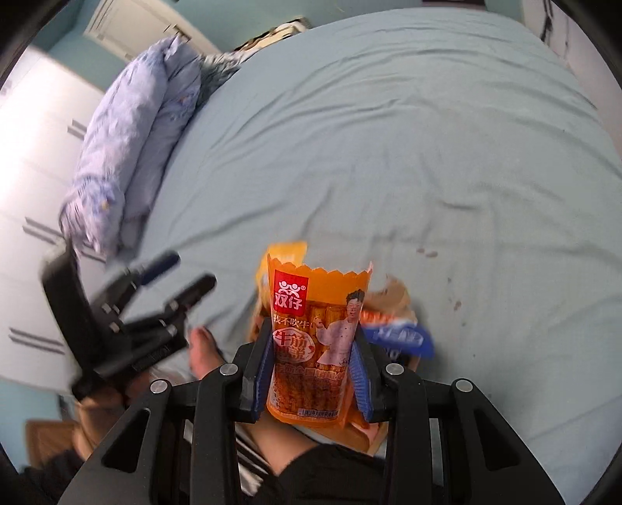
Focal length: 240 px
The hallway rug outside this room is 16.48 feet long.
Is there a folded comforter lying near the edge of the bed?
Yes, there is.

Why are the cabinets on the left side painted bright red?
They're not red; they're white.

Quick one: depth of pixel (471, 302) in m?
0.190 m from the camera.

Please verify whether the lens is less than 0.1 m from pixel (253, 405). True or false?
true

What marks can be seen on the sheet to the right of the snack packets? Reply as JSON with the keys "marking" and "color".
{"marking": "small spots", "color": "brown"}

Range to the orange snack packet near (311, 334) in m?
I'd estimate 0.099 m.

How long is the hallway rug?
The hallway rug is 16.48 feet long.

